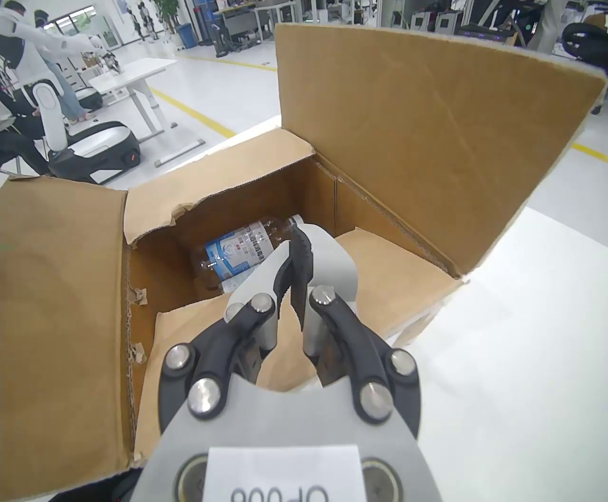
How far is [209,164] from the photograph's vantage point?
29.3 centimetres

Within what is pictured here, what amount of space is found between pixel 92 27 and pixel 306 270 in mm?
7695

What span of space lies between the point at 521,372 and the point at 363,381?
1.032 feet

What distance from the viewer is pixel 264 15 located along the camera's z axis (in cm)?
403.1

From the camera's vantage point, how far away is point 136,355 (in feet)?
0.59

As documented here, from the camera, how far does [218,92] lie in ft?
9.14

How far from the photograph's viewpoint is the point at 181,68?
3.98 metres

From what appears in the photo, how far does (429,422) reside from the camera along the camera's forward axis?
22.6cm

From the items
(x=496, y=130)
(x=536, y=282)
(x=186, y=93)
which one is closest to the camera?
(x=496, y=130)

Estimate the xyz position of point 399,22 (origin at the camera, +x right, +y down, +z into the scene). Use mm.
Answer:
(1258, -2645, 2450)

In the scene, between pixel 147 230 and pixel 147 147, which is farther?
pixel 147 147

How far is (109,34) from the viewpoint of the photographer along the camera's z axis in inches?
179.55

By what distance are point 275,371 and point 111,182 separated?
233.9 centimetres

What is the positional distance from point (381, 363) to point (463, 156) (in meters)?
0.13

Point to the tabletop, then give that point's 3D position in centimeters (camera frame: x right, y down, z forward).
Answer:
[523, 357], at (26.9, 13.1, 24.0)

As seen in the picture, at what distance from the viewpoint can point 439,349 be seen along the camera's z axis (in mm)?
265

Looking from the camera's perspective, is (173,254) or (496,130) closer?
(496,130)

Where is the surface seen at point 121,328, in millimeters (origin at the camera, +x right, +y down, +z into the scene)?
(-140, 68, 180)

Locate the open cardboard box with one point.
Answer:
(428, 134)
